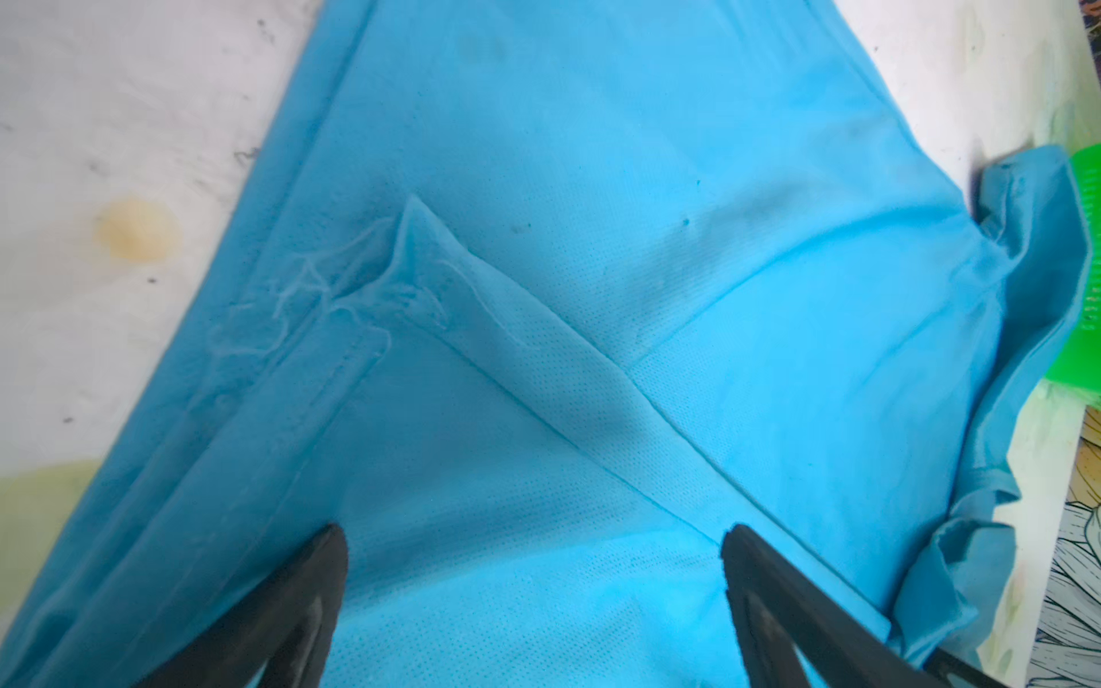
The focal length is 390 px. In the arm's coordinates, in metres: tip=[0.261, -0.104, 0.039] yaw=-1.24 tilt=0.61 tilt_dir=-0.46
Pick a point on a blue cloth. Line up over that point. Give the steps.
Blue cloth: at (609, 299)
Where the gripper would land: (498, 510)
Error right in the picture ≈ 0.038 m
Error up in the picture ≈ 0.059 m
Picture right, in the arm's axes = (cos(yaw), sin(yaw)) = (cos(-1.24), sin(-1.24)) = (0.325, -0.946)
Picture up, in the arm's axes = (-sin(yaw), cos(yaw)) = (0.946, 0.325)
Move = error right · picture right + error up · picture up = 0.038 · (0.325, -0.946) + 0.059 · (0.946, 0.325) = (0.068, -0.017) m
Target = tip + move = (0.261, -0.104) + (0.068, -0.017) = (0.329, -0.121) m
Distance to move = √(0.068² + (-0.017)²) = 0.070 m
Already lined up (within 0.02 m)? 0.070 ≥ 0.02, so no
